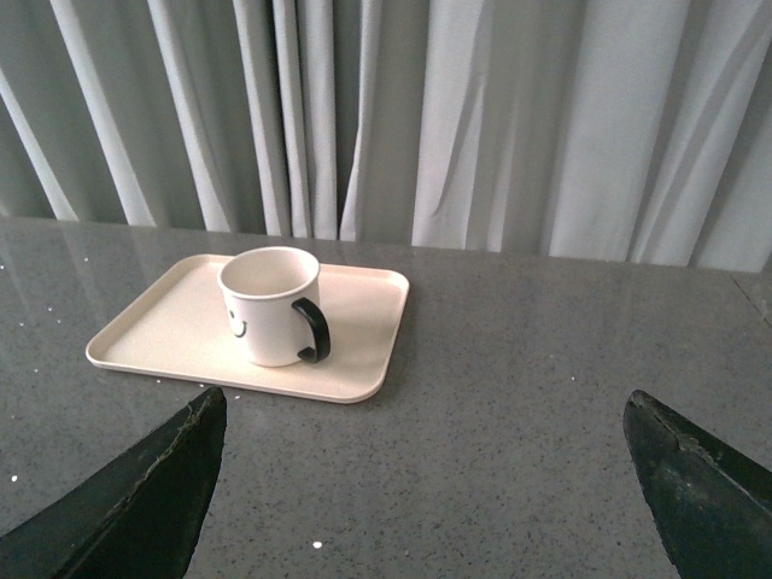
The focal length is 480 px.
[request] As the camera sees it, are both 'the gripper isn't left of the mug' and 'the mug isn't right of the gripper' true?
1. no
2. yes
[reply] 2. yes
[request] As the camera sees it, are both 'the gripper isn't right of the mug' and 'the mug isn't left of the gripper' true?
1. no
2. yes
[reply] 1. no
[request] Relative to the gripper, which way, right or left in the camera view, is the handle's sideways misalignment?
1. right
2. left
[reply] 2. left
